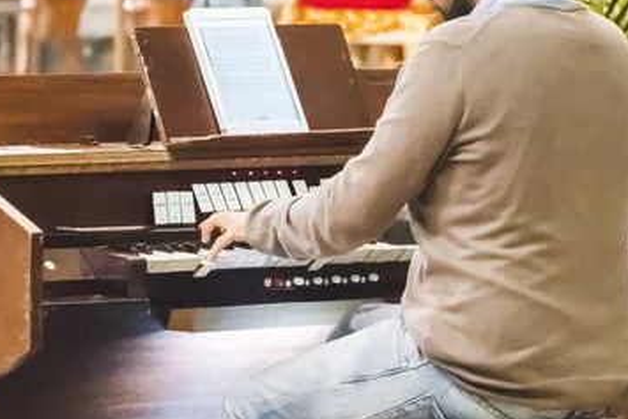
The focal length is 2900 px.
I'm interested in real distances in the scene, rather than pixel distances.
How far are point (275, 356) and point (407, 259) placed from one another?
996 mm

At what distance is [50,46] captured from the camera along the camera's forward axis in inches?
536

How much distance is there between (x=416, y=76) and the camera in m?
4.73

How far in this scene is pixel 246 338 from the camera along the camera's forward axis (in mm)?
6783

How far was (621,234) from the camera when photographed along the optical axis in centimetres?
494

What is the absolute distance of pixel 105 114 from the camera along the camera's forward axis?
6.36 m

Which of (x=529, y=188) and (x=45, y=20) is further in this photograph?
(x=45, y=20)

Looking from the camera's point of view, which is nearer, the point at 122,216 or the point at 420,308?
the point at 420,308

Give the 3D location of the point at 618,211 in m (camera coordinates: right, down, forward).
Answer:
(0.52, 0.00, 4.92)

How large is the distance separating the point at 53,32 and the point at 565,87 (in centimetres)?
902

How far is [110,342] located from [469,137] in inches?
70.1

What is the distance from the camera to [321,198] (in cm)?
491

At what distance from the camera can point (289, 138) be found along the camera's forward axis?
614 centimetres

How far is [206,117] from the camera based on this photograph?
6.10 metres

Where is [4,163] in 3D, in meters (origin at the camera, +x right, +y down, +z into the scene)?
(-0.61, -0.09, 5.70)

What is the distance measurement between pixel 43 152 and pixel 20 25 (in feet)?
26.4

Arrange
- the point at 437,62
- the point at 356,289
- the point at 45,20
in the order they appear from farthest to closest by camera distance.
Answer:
the point at 45,20 > the point at 356,289 > the point at 437,62

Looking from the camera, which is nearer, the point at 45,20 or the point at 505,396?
the point at 505,396

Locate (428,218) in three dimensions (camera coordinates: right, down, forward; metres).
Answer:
(0.19, 0.01, 4.88)

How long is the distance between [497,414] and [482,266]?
0.93 feet

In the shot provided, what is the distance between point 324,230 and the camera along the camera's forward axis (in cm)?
488

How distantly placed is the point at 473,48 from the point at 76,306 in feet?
3.54

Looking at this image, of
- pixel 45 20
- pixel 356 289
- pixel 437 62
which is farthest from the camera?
pixel 45 20
